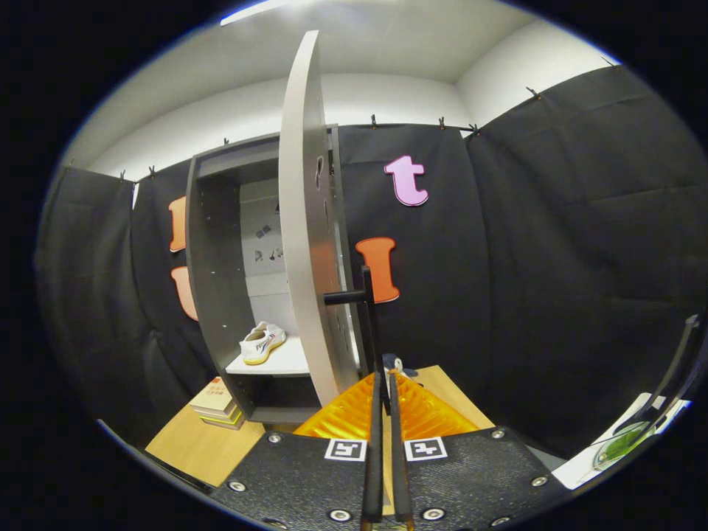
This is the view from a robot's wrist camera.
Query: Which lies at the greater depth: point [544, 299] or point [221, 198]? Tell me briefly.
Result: Farther: point [544, 299]
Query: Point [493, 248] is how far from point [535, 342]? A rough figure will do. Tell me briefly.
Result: About 21 in, straight-line.
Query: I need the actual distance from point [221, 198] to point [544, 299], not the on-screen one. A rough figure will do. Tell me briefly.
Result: It comes to 49 in.
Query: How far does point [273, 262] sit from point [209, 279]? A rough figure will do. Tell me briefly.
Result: Somewhere around 11 in.
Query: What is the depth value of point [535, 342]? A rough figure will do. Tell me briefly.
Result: Its depth is about 31 in.
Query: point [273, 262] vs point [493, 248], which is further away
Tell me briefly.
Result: Looks like point [493, 248].
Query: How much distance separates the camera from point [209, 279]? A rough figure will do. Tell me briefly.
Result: 21 in.
